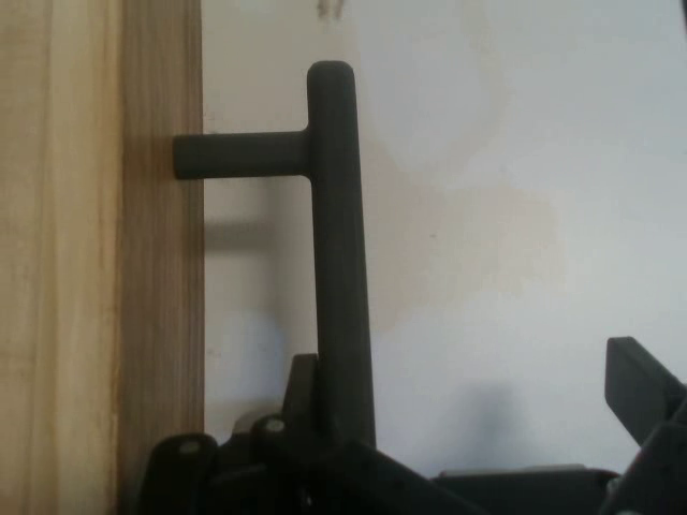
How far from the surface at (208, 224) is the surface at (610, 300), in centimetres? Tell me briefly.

Approximately 16.5cm.

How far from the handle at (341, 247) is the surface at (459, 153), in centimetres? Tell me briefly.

Approximately 12.5cm.

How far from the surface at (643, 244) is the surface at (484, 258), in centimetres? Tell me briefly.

Approximately 6.6cm.

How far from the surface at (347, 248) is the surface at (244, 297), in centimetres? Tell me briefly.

Approximately 10.1cm.

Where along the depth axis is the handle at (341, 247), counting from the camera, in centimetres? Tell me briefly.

I'd estimate 16.7cm.

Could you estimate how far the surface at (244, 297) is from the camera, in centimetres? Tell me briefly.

It's about 25.8cm away.

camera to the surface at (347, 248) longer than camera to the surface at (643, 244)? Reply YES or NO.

NO

